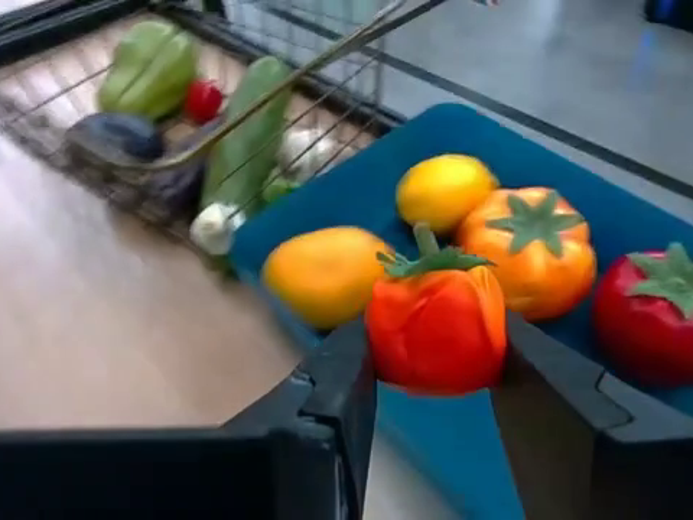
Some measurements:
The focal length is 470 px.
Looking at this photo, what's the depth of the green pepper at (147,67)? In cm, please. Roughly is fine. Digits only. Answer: 41
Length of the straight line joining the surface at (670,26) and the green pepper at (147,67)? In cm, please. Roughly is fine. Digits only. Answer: 270
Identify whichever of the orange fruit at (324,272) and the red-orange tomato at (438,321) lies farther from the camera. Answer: orange fruit
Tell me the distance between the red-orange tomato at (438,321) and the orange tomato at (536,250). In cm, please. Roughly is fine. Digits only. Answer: 17
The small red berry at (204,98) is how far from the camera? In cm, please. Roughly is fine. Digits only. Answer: 42
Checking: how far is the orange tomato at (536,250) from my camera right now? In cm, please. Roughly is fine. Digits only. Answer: 24
